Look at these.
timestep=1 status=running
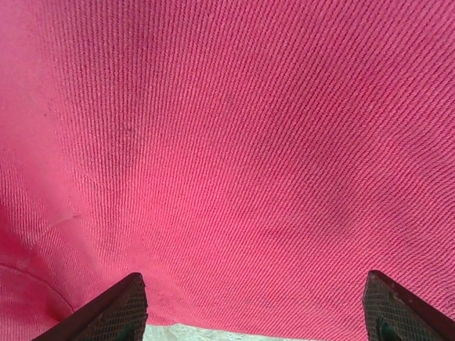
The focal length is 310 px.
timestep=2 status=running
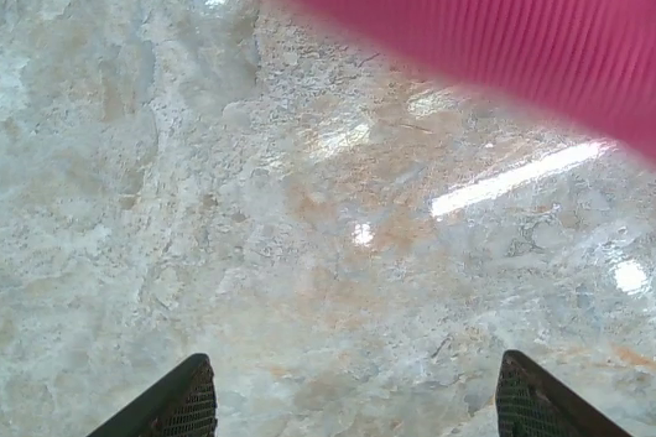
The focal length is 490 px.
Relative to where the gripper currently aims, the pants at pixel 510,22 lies 4.7 cm to the right and 5.8 cm up.
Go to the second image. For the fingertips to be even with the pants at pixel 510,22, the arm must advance 8.7 cm.
